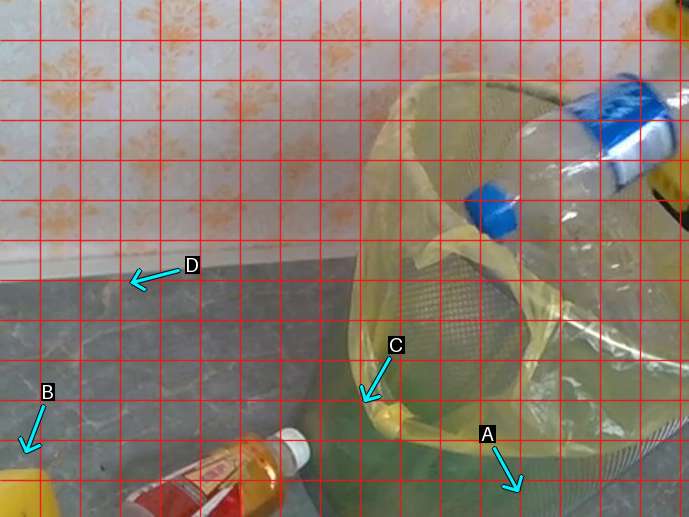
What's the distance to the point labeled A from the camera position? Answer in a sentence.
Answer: The point labeled A has a depth from the camera of 0.384 m.
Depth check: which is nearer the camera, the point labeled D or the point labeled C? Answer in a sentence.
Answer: Checking the point labeled D against the point labeled C, the one with less depth is the point labeled C.
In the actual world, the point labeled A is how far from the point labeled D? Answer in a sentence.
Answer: The point labeled D lies at a distance from the point labeled A of about 0.376 m.
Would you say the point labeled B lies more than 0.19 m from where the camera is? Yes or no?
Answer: Yes
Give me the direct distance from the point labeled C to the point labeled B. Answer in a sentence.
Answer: In the real scene, the point labeled C and the point labeled B are separated by 0.249 m, point to point.
